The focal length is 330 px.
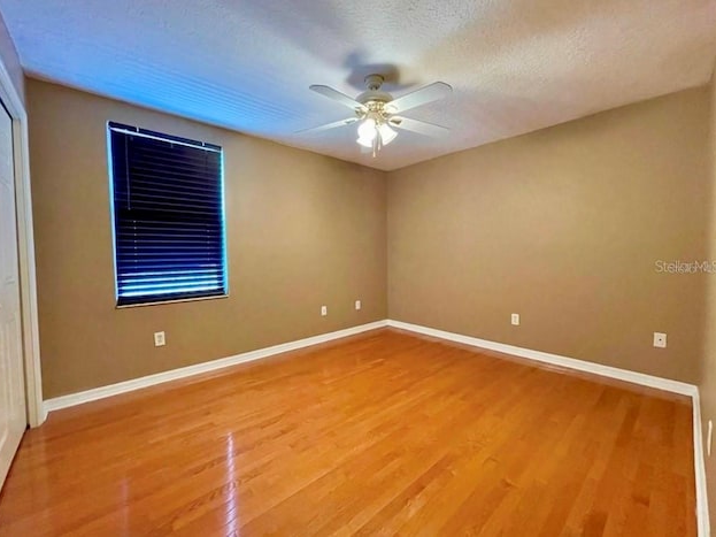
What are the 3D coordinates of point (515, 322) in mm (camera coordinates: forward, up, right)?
(3608, -585, 1702)

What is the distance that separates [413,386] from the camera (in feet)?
9.24

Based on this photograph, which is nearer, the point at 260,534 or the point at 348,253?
the point at 260,534

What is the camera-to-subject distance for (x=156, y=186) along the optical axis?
2890 millimetres

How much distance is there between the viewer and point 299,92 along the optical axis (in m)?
2.49

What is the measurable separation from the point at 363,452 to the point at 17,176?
2.69 m

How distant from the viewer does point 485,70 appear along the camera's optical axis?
2.23 meters

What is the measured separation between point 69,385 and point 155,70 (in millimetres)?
2343

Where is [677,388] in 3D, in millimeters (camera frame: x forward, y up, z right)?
(2658, -949, 2534)

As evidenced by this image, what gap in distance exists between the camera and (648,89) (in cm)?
250

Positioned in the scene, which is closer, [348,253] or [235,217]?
[235,217]

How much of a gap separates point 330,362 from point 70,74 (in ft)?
10.00

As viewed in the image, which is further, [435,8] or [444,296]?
[444,296]

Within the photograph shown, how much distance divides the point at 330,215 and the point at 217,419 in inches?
104

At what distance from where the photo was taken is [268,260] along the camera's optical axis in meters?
3.63

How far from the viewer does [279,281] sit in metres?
3.73

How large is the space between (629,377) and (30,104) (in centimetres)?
506

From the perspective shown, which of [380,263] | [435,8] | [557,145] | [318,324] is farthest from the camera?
[380,263]

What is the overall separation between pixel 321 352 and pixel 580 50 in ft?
10.9

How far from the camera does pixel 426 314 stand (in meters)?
4.48

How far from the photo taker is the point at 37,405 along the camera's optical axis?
7.15 feet

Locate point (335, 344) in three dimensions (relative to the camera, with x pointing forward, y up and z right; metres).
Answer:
(4.05, -0.93, -0.28)

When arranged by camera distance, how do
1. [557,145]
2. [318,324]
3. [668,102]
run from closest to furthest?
[668,102] < [557,145] < [318,324]
